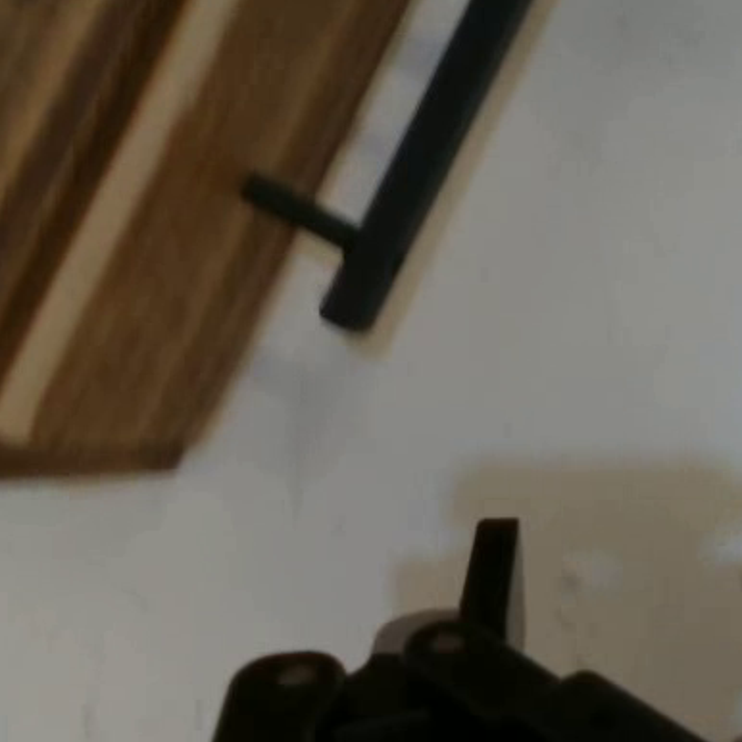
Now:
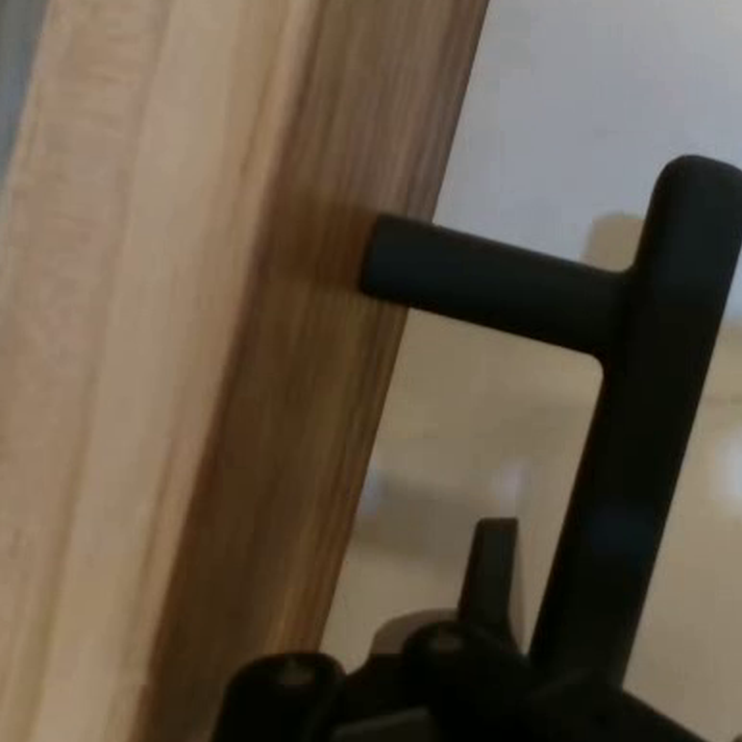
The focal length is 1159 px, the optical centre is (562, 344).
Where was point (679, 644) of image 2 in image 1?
out of view
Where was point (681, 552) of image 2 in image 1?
out of view
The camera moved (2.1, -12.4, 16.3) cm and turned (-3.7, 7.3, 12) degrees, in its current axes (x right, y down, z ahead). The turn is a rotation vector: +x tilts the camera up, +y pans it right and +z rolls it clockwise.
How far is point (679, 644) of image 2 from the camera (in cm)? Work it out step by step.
Match in image 1: out of view, so can't triangulate
Depth by eye ≈ 24.6 cm
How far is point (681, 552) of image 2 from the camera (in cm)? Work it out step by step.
Match in image 1: out of view, so can't triangulate
Depth by eye ≈ 24.6 cm
